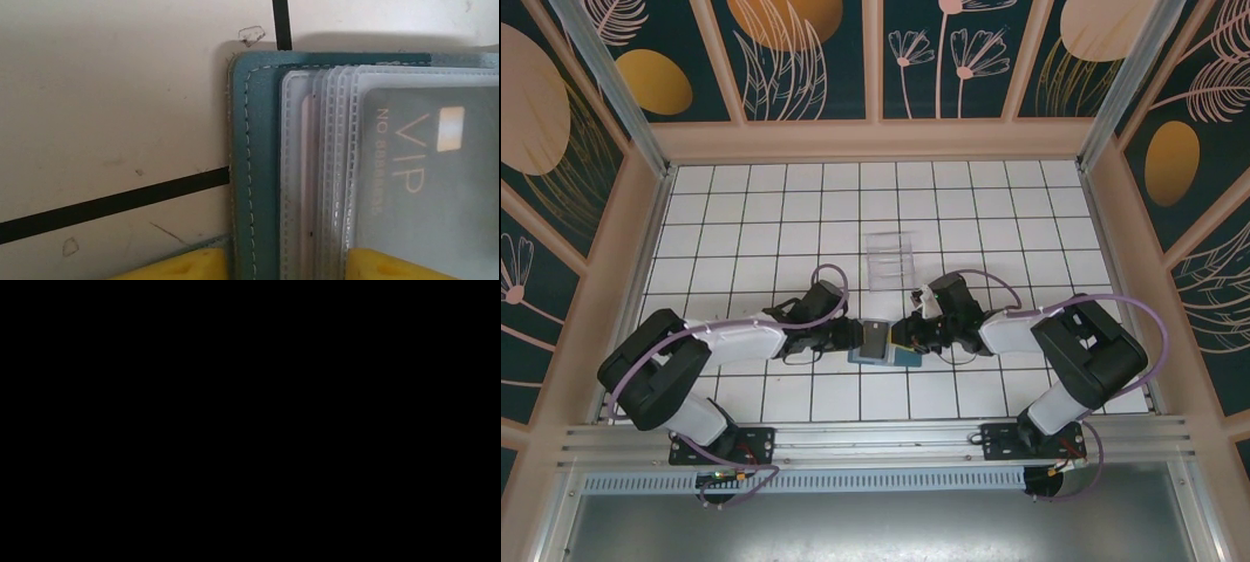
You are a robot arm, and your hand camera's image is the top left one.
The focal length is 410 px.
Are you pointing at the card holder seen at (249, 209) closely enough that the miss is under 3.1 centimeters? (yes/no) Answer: yes
